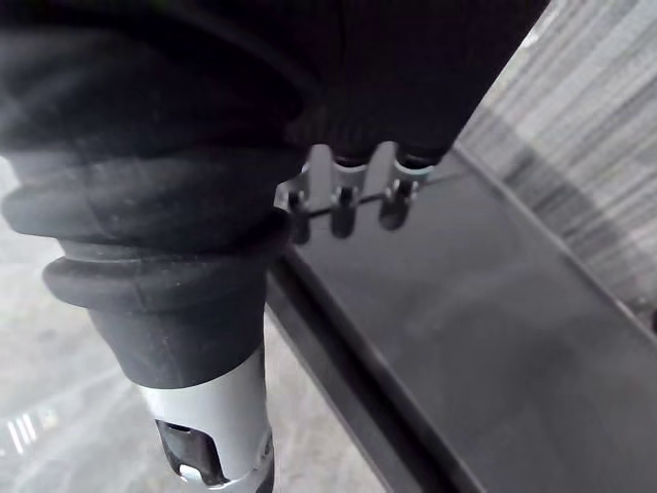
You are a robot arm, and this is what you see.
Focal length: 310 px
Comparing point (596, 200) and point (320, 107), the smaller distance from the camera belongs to point (320, 107).
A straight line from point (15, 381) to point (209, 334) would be 47.4 centimetres long.
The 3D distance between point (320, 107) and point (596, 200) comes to 60.4 centimetres.
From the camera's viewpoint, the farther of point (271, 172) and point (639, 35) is point (639, 35).
